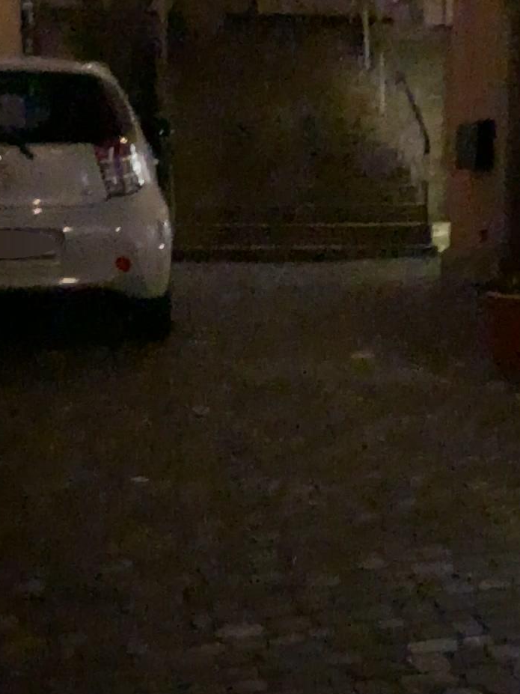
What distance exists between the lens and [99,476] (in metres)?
4.12

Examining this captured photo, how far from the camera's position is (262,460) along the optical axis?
4219 mm

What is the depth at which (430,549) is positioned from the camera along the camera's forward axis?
3367 mm

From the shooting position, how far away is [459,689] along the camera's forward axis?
8.43ft

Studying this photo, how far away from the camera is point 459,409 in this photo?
477 centimetres

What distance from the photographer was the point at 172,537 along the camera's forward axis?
353cm

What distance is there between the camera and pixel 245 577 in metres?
3.22

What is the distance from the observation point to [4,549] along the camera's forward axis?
349cm
